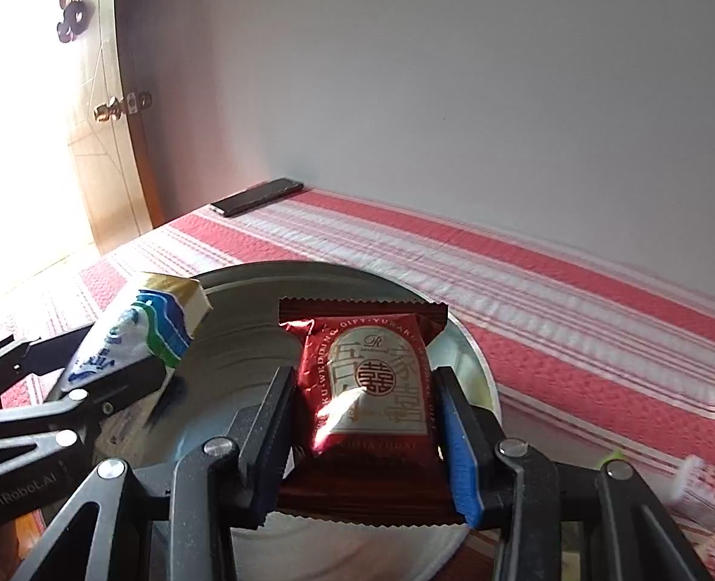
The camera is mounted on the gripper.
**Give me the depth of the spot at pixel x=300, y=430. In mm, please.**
98 mm

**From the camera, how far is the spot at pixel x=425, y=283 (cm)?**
37.0 cm

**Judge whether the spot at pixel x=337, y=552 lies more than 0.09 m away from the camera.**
yes

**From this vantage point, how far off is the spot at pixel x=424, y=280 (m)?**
0.375 m

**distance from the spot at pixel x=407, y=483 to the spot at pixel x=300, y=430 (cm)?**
3.3 cm

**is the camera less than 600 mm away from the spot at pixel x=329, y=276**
yes

